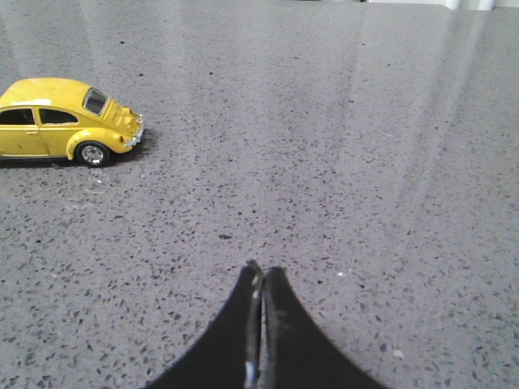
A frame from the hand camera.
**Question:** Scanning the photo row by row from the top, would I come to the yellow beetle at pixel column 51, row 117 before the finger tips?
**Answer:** yes

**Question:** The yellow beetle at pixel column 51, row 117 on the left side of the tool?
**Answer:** yes

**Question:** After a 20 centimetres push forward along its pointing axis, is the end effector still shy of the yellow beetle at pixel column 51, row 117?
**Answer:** no

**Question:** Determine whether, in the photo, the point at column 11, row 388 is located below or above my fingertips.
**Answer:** below

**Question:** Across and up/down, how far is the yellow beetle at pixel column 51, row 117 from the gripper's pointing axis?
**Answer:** left by 11.6 centimetres, then up by 2.9 centimetres

